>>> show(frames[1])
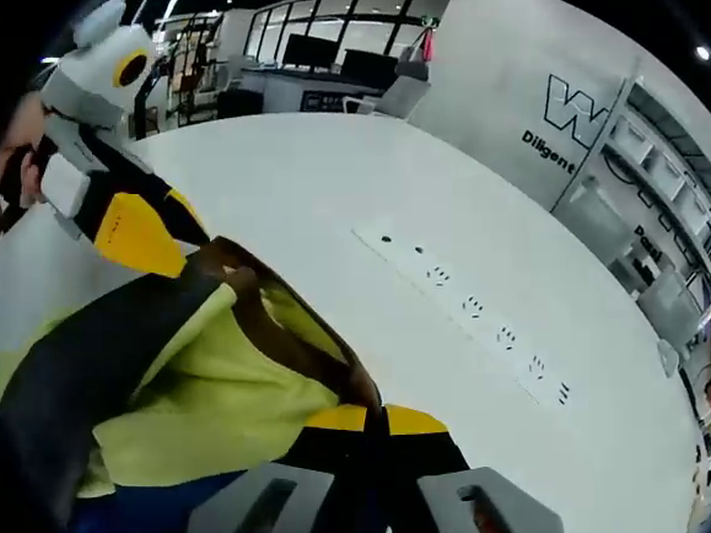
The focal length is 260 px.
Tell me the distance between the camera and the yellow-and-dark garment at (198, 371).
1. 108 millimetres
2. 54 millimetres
1. 108 millimetres
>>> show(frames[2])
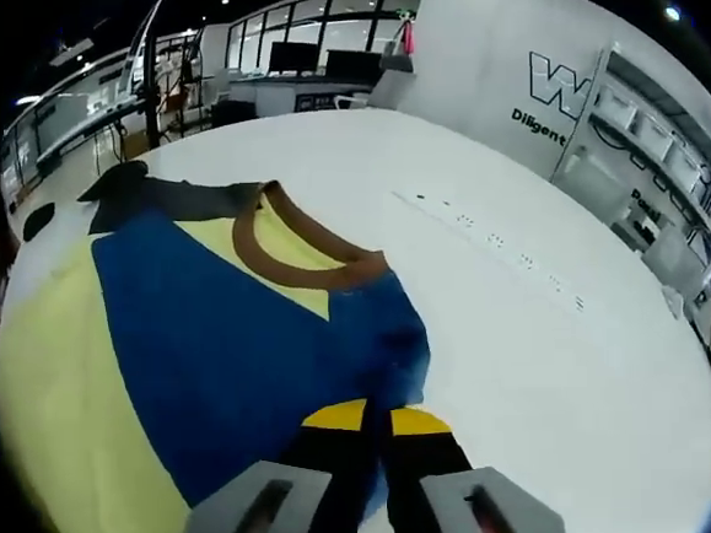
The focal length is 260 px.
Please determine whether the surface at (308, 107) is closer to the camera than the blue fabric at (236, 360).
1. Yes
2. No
2. No
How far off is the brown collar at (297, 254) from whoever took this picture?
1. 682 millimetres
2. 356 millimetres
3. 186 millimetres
3. 186 millimetres
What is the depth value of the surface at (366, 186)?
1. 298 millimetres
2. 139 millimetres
1. 298 millimetres
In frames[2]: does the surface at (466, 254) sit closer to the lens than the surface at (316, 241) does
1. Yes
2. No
2. No
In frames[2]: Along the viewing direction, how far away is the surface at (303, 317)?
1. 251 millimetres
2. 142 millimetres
2. 142 millimetres
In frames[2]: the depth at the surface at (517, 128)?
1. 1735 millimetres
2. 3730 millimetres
1. 1735 millimetres
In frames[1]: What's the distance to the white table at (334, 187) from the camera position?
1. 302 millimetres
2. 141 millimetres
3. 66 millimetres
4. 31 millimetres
1. 302 millimetres
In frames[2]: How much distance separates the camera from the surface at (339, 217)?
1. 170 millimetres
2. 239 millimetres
2. 239 millimetres
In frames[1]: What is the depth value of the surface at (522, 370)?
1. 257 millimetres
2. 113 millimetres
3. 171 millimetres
3. 171 millimetres
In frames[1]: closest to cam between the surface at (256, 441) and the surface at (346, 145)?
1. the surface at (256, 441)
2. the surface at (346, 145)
1. the surface at (256, 441)
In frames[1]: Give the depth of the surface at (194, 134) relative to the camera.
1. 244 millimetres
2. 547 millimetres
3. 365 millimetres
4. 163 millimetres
3. 365 millimetres
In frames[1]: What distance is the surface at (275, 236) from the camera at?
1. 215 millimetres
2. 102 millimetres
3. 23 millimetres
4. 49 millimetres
1. 215 millimetres
